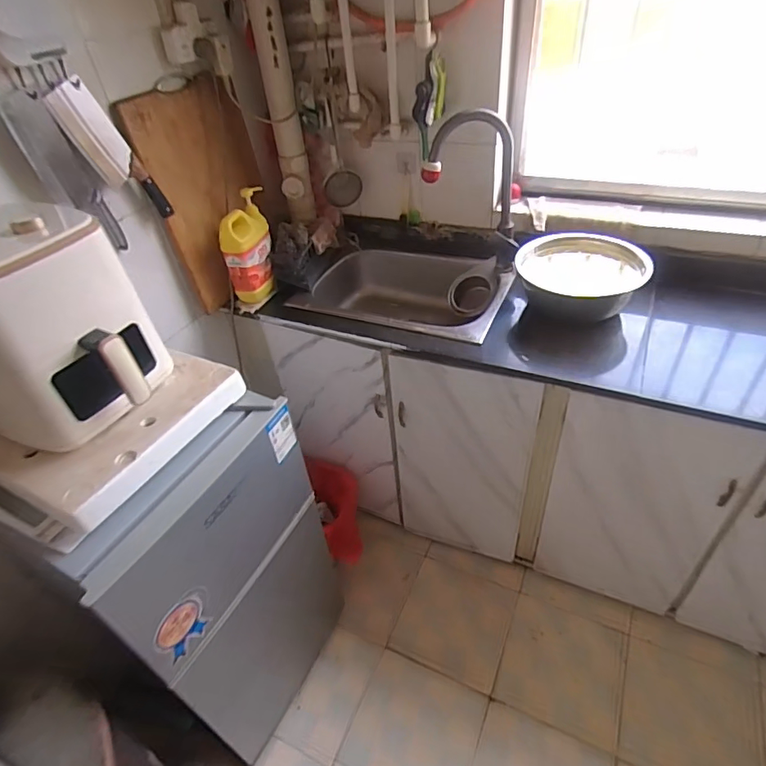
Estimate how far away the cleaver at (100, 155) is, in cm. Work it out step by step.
Endpoints: (63, 81), (164, 218)
Real size ≈ 34.4 cm
Size in pixels = √((164 - 63)² + (218 - 81)²) = 170 px
Focal length ≈ 490 px
Distance = focal length × real size / size in pixels = 490 × 34.4 / 170 = 99.2 cm
